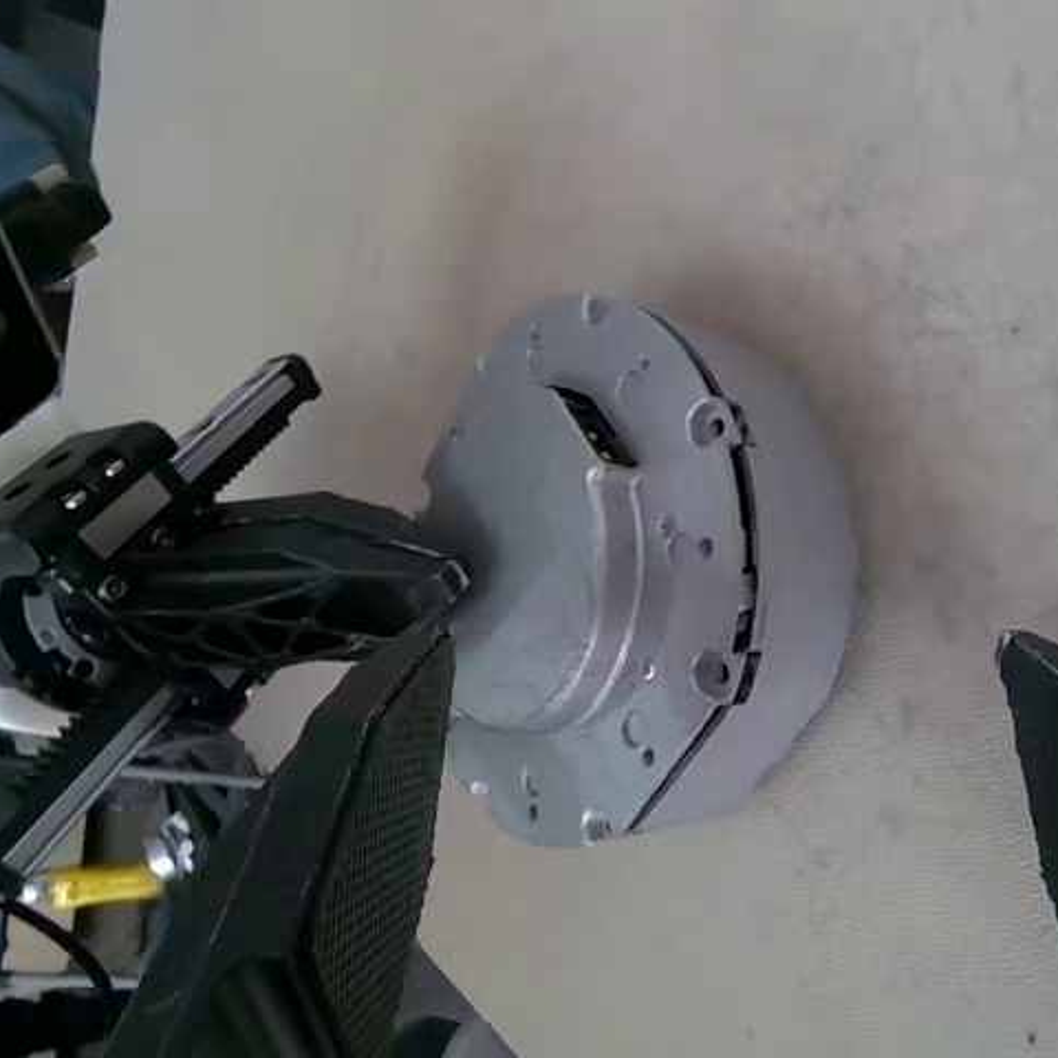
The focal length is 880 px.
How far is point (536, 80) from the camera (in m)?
0.227
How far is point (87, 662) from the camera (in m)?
0.166
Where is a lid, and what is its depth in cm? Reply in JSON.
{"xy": [591, 596], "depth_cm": 12.9}
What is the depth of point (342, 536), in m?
0.138
